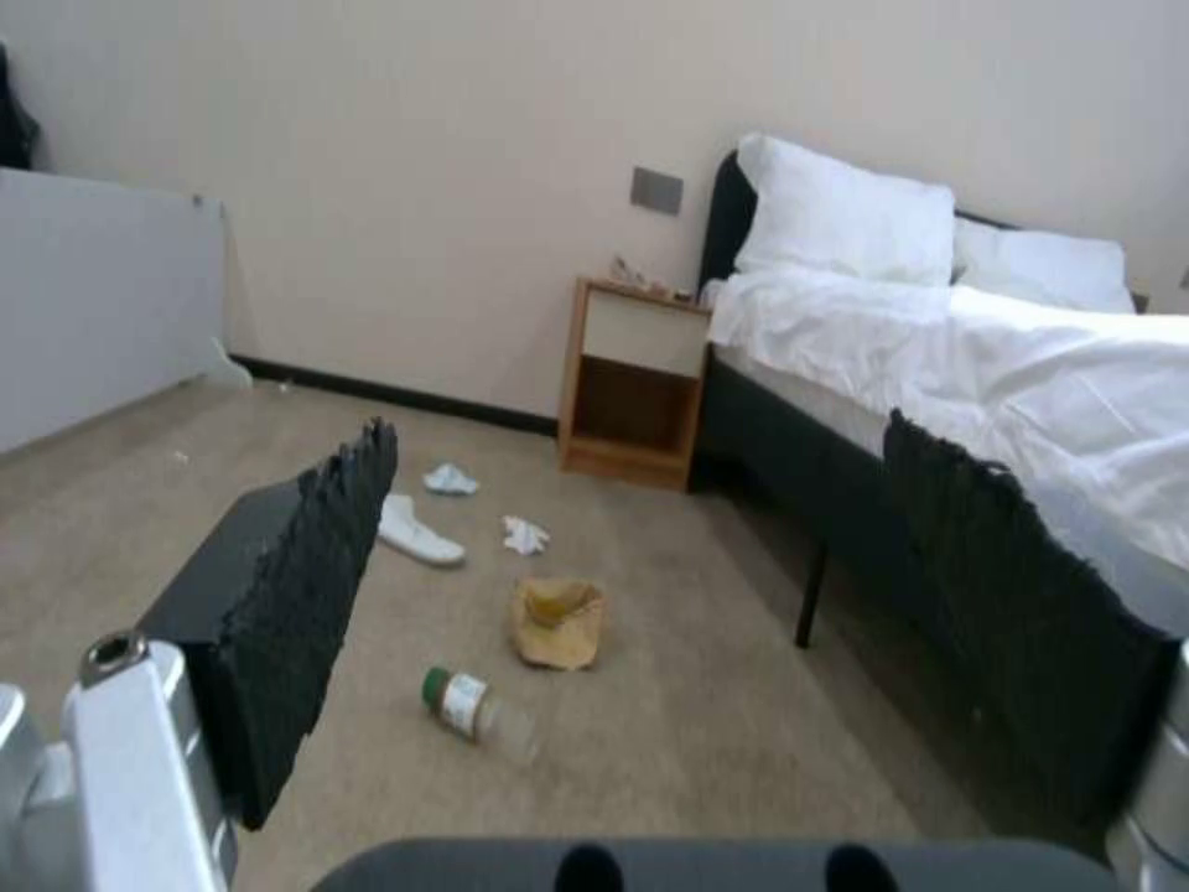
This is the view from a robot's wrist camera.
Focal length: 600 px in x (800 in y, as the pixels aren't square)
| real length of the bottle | 17.2 centimetres |
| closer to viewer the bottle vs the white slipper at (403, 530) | the bottle |
